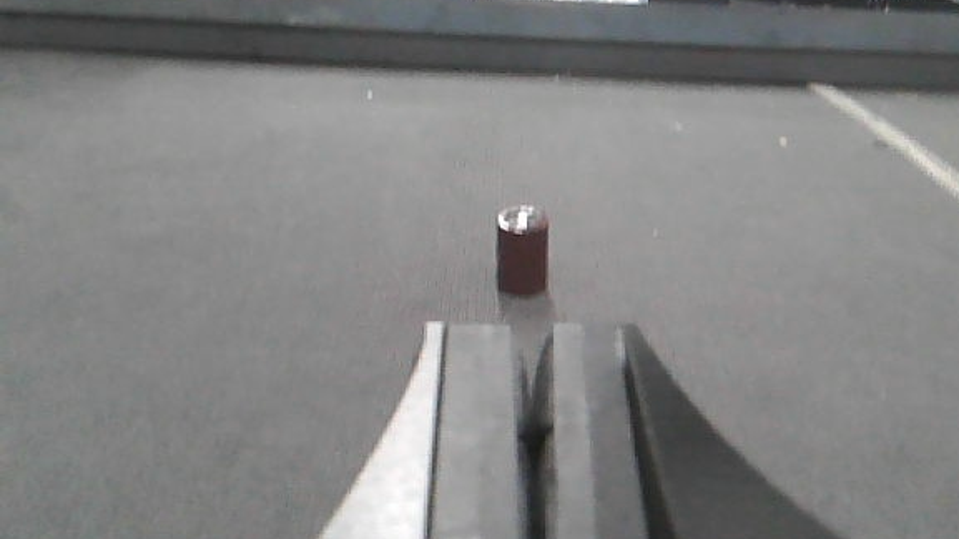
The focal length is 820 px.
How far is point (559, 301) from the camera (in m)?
0.452
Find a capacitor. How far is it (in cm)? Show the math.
Pixel: (524, 250)
Edges: (521, 205), (521, 295)
Size in pixels = 295 - 205 = 90 px
Physical size ~ 5.1 cm
Distance = focal length * physical size / size in pixels = 820 * 5.1 / 90 = 46.5 cm
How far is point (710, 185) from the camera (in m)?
0.630
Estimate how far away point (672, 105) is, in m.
0.824
